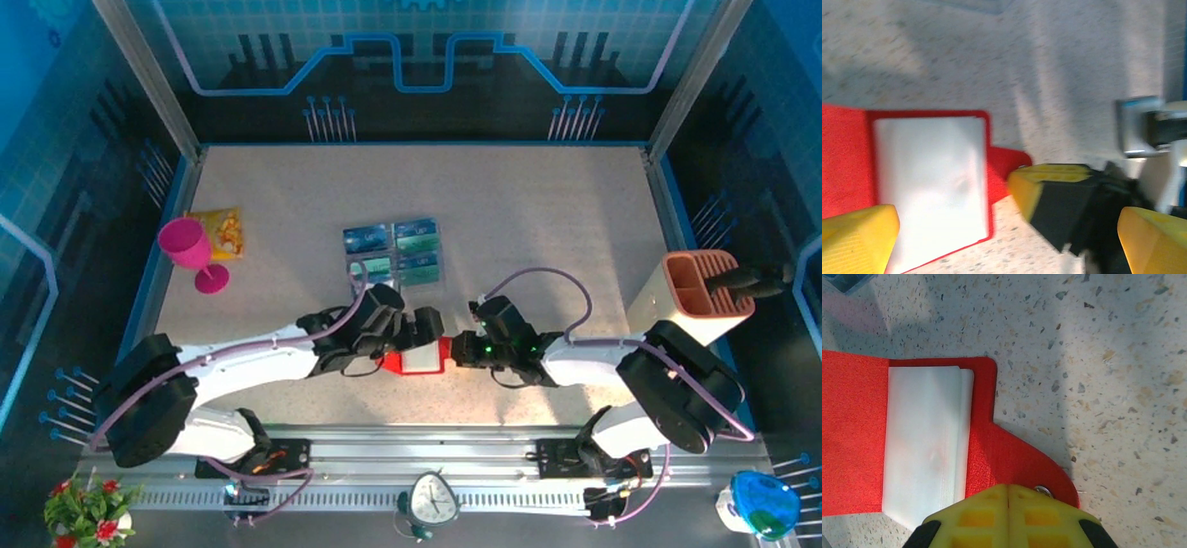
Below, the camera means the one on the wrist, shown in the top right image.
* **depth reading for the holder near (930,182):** 0.155 m
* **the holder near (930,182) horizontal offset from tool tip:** 0.054 m to the left
